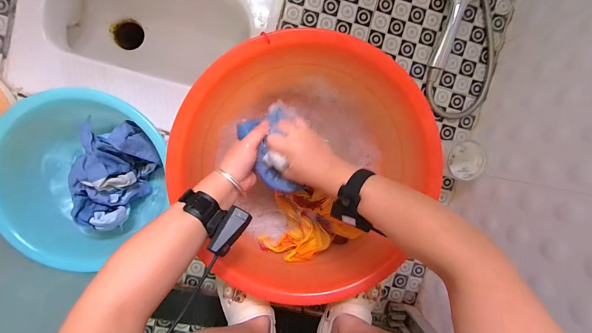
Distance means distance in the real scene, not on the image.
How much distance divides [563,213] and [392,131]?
27.7 cm

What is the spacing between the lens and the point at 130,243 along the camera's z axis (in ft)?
1.01

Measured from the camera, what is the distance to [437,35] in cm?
55.1

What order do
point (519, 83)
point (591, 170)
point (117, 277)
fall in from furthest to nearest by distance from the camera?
point (519, 83) → point (591, 170) → point (117, 277)

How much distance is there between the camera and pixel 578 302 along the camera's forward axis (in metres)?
0.33

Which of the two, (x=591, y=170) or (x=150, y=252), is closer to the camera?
(x=150, y=252)

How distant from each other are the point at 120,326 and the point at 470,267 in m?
0.34

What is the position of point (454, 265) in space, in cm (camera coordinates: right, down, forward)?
(15.8, 9.9, 26.0)

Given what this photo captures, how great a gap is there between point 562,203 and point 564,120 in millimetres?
125

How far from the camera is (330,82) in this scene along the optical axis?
0.52 meters

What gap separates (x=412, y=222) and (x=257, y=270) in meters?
0.31

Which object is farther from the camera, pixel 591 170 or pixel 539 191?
pixel 539 191

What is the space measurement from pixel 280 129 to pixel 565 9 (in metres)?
0.52

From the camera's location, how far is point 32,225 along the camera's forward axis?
1.633 feet

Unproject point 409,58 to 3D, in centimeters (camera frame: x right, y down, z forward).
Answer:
(24.6, -23.3, 56.2)

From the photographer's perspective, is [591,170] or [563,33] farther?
[563,33]

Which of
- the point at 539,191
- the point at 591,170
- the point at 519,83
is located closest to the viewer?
the point at 591,170

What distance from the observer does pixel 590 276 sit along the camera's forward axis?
1.054 ft

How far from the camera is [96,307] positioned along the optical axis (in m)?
0.26

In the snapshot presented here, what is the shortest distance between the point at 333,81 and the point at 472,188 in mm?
358

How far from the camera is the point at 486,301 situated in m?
0.23

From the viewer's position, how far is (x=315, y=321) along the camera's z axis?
0.59 meters

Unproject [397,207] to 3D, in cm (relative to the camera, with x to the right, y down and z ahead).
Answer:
(12.4, 5.0, 31.7)
